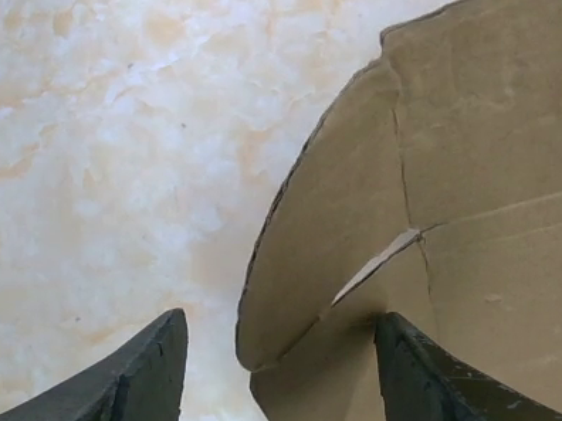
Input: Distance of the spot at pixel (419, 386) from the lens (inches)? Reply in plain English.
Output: The z-distance from the camera to the spot at pixel (419, 386) is 4 in.
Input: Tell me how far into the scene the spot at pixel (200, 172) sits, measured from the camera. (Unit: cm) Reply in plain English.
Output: The range from the camera to the spot at pixel (200, 172) is 36 cm.
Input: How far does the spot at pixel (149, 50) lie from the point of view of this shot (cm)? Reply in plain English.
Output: Seen from the camera, the spot at pixel (149, 50) lies at a depth of 39 cm.
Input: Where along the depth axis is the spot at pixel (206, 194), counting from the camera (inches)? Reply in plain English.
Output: In camera coordinates, the spot at pixel (206, 194) has a depth of 14 in.
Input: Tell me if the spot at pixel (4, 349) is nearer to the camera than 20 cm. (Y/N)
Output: N.
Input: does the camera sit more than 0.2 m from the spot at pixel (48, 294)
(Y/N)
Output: Y.
